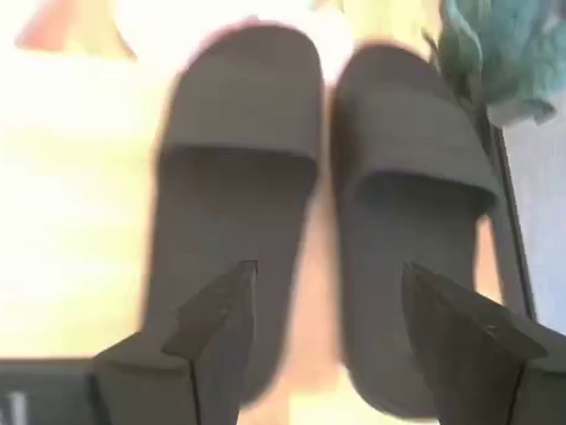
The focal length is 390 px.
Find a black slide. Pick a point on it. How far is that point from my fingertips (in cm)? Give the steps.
Where the fingertips would meet: at (333, 285), depth ≈ 10.9 cm
Black slide: at (411, 169), depth ≈ 20.8 cm
Ahead = object depth - fingertip depth = 20.8 - 10.9 = 9.9 cm
Right of the fingertips ≈ 5.1 cm
Down from the fingertips ≈ -4.5 cm
Total distance = sqrt(ahead^2 + right^2 + down^2) = sqrt(9.9^2 + 5.1^2 + (-4.5)^2) = 12.0 cm
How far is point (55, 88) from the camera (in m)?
0.260
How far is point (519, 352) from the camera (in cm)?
6.1
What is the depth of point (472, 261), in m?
0.238
